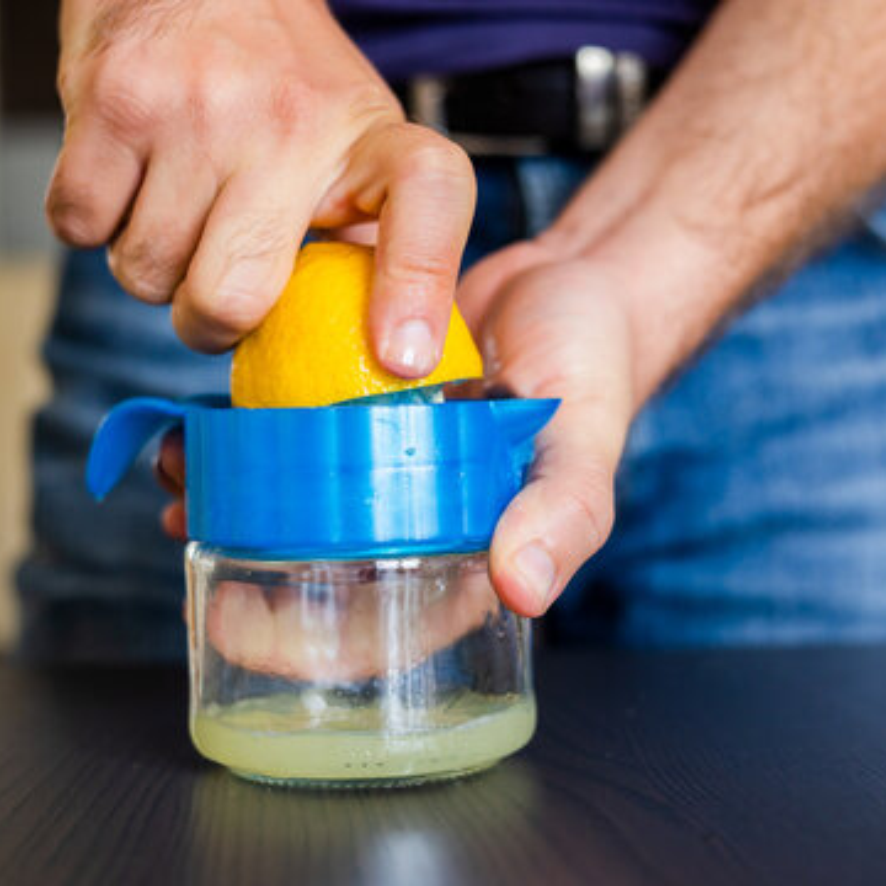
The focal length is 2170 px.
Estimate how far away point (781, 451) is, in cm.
82.1
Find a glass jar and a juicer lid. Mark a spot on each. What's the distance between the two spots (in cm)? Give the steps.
Glass jar: at (355, 668), depth ≈ 59.3 cm
Juicer lid: at (333, 473), depth ≈ 55.7 cm
Gap across the image ≈ 5.4 cm
Depth gap = 59.3 - 55.7 = 3.6 cm
Distance = sqrt(gap across the image^2 + depth gap^2) = sqrt(5.4^2 + 3.6^2) = 6.5 cm
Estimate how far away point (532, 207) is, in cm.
79.2
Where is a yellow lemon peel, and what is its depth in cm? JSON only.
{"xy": [331, 338], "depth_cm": 57.5}
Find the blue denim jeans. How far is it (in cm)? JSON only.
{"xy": [714, 463], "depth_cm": 81.9}
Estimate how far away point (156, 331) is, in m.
0.816
